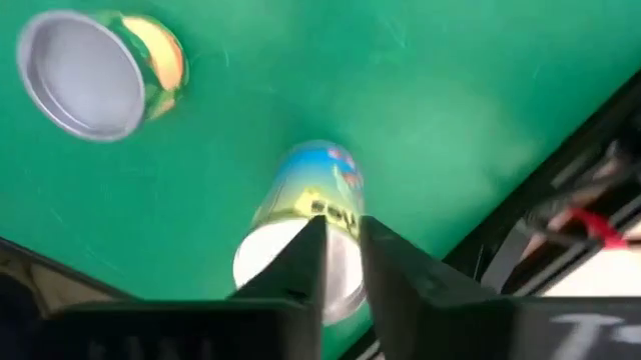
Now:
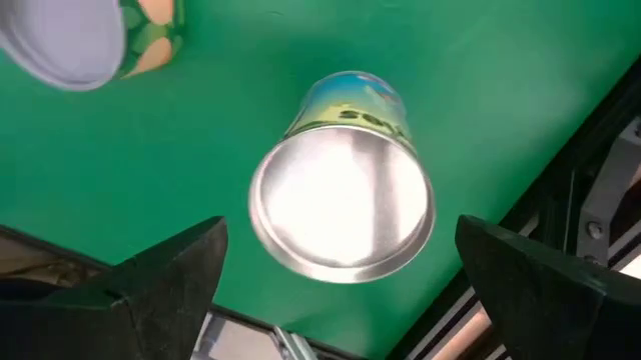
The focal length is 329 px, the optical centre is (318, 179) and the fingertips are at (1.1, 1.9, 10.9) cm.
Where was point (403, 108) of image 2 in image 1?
[360, 183]
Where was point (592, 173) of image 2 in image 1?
[494, 249]
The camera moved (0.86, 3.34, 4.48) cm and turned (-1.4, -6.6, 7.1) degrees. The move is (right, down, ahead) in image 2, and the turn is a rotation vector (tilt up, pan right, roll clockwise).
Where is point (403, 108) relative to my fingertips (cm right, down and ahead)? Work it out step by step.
Same point in image 1: (360, 183)
Lens distortion: small
With the camera's turn undone = (360, 183) rotated by (1.4, 6.6, -7.1) degrees = (399, 167)
Shift in y = 167 − 108 = 59 px
Pixels from centre = 167 − 179 = -12 px
Depth = (focal length × move down − pixels from centre × move ahead) ÷ shift = (329 × 3.34 − (-12) × 4.48) ÷ 59 = (1098.86 − (-53.76)) ÷ 59 = 1152.62 ÷ 59 = 19.5 cm
Right of the camera = (x − centre x) × depth ÷ focal length = (403 − 318) × 19.5 ÷ 329 = 5.0 cm
Down from the camera = (y − centre y) × depth ÷ focal length = (108 − 179) × 19.5 ÷ 329 = -4.2 cm
Offset = (right, down, depth) − fingertips = (5.0, -4.2, 19.5) − (1.1, 1.9, 10.9) = (3.9, -6.1, 8.6) cm
Would the fingertips close on that exact spot? no
